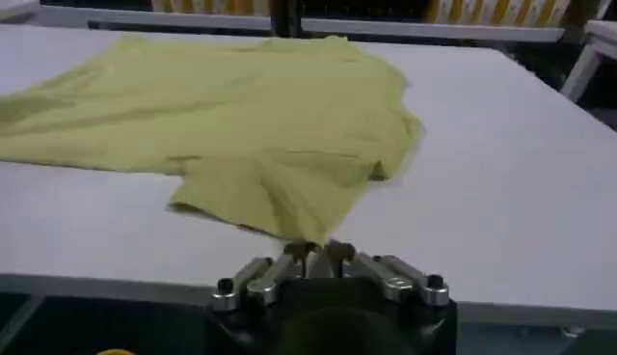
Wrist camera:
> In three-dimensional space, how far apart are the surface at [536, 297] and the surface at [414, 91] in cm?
33.1
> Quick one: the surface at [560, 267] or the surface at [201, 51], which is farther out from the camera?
surface at [201, 51]
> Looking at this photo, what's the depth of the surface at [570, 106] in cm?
45.1
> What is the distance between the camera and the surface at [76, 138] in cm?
32.7
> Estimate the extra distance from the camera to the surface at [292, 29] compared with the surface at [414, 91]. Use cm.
56.6
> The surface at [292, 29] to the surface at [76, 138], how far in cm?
85.7
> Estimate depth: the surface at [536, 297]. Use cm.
21.1
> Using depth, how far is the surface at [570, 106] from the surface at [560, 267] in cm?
33.6
